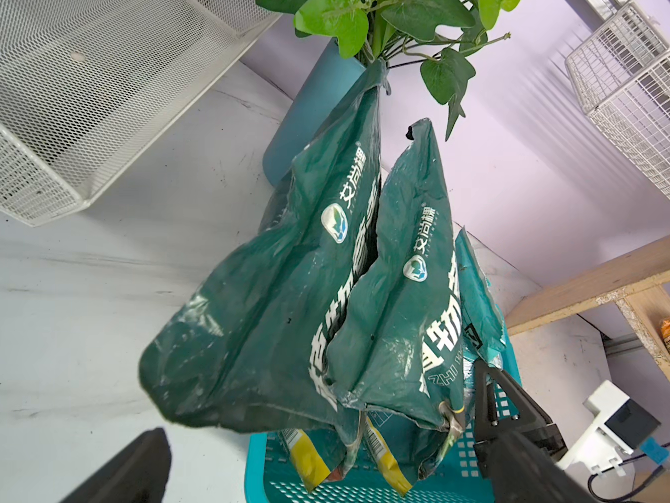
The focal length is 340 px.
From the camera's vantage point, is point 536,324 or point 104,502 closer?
point 104,502

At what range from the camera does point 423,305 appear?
22.0cm

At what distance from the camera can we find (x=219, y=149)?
19.30 inches

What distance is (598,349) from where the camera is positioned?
0.826 m

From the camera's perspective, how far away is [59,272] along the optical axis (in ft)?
1.054

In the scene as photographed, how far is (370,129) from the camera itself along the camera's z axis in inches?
8.88

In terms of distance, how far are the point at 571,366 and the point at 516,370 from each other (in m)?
0.400

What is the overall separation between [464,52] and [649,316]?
0.444 metres

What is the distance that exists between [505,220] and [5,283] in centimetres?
76.7

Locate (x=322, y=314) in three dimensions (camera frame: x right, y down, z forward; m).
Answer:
(-0.006, 0.030, 0.169)

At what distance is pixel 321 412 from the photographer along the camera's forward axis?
0.513 ft

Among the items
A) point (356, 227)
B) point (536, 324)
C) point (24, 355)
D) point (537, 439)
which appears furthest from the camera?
point (536, 324)

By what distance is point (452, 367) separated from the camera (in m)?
0.244

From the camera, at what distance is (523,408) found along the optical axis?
0.329 metres

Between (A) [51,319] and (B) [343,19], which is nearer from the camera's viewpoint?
(B) [343,19]

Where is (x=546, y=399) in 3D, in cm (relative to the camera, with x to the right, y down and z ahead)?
(39.9, 26.2, 62.5)

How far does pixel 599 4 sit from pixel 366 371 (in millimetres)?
536

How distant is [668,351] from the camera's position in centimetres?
46.0

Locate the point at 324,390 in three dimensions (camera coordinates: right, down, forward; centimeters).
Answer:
(-0.5, 6.2, 15.9)

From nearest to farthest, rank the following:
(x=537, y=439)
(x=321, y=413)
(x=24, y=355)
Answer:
1. (x=321, y=413)
2. (x=24, y=355)
3. (x=537, y=439)

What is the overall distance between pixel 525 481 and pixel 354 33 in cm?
26.1

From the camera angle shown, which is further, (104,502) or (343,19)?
(343,19)

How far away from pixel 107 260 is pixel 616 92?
1.860 ft
